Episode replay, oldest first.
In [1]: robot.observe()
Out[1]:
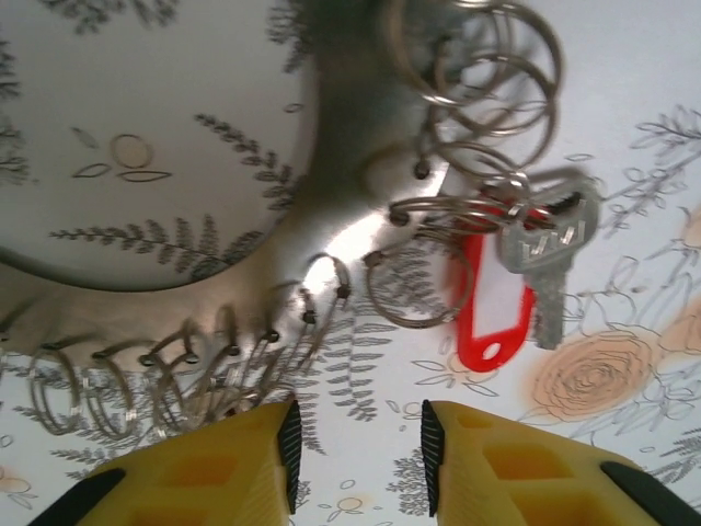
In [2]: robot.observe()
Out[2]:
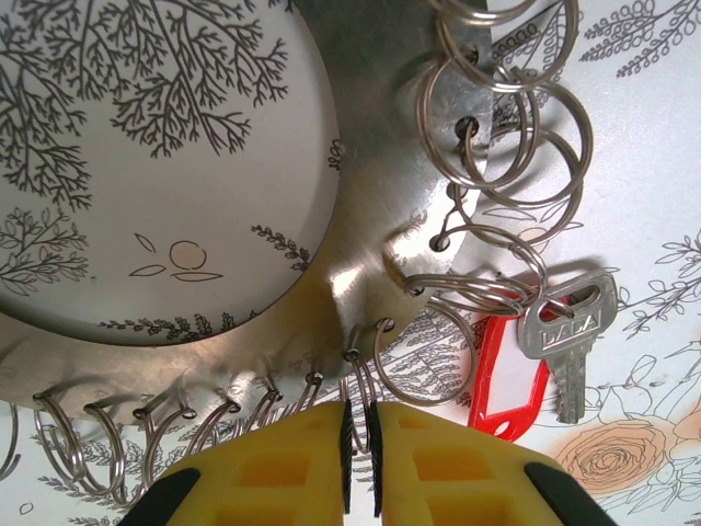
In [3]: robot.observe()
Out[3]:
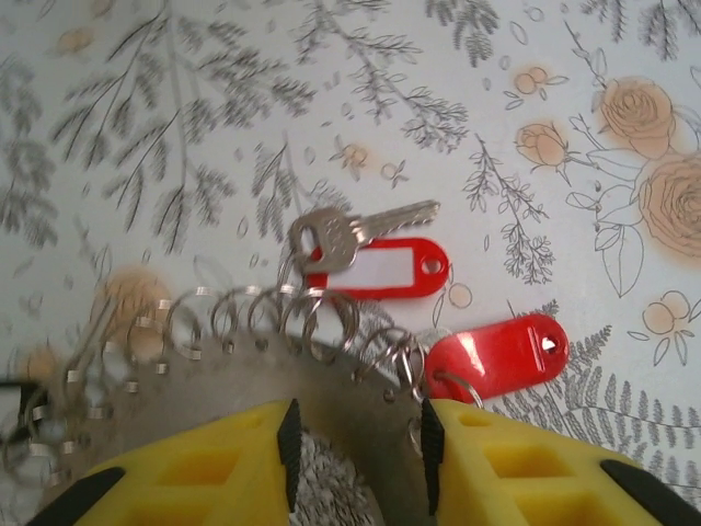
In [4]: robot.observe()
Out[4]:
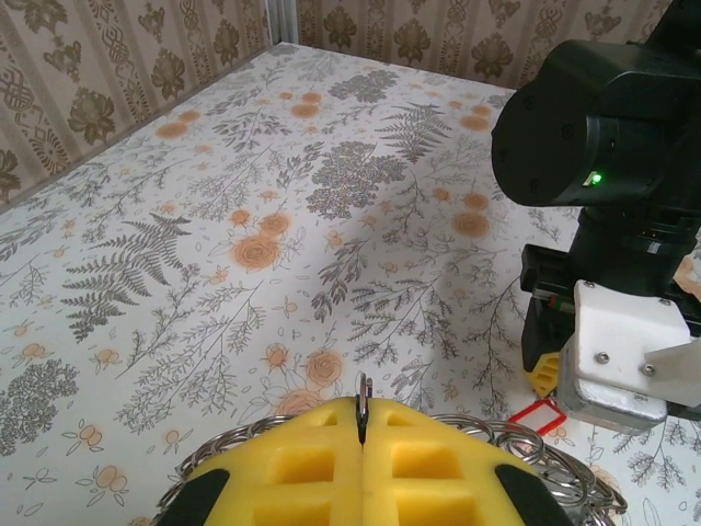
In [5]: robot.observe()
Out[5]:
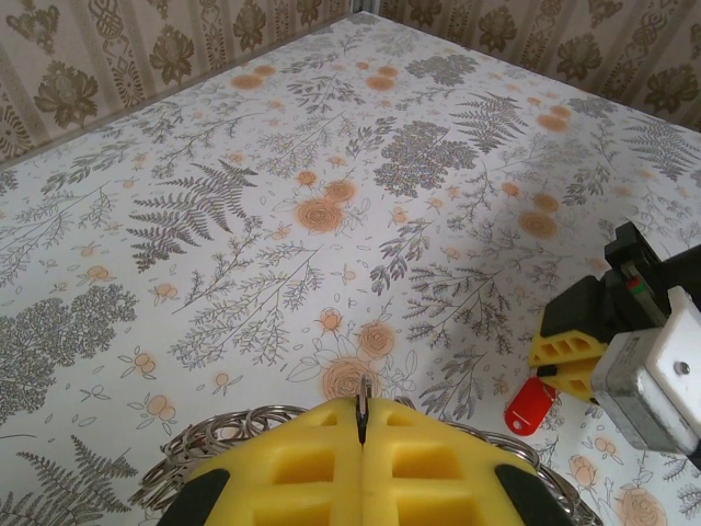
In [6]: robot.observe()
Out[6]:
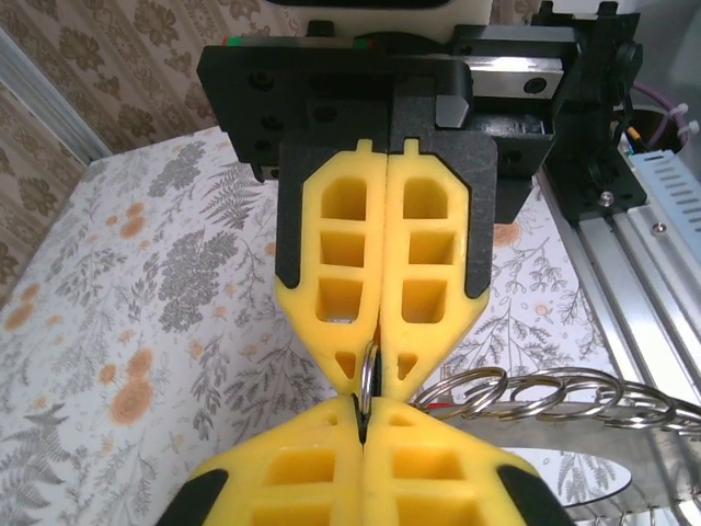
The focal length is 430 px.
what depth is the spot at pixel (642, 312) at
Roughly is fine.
333 mm
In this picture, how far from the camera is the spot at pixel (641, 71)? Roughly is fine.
500 mm
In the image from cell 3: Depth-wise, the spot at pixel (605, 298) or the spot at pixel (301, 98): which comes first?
The spot at pixel (605, 298)
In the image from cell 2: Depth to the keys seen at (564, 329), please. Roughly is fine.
106 mm
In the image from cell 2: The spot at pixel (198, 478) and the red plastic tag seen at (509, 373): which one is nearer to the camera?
The spot at pixel (198, 478)
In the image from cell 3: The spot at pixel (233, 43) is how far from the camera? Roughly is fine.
174 mm
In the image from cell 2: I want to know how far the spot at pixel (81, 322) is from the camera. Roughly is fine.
95 mm
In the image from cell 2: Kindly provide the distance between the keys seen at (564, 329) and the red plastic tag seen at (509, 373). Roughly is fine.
18 mm
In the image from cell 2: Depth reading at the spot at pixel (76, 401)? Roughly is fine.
107 mm
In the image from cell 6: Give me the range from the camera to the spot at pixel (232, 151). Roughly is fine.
655 mm
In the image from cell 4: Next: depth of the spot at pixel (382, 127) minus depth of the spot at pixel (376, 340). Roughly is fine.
231 mm
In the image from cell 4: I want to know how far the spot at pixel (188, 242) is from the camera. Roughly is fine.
420 mm
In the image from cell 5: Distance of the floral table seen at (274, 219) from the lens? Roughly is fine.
400 mm
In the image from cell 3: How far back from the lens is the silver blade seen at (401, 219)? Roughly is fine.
153 mm
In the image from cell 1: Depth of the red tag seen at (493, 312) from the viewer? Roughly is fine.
113 mm
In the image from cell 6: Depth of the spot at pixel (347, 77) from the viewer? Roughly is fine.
110 mm
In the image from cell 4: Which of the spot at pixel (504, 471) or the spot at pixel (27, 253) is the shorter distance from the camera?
The spot at pixel (504, 471)
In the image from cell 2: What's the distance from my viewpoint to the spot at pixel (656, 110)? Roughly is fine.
80 mm
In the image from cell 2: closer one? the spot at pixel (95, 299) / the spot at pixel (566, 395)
The spot at pixel (95, 299)
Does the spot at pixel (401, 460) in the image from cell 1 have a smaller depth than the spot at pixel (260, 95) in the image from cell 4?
Yes
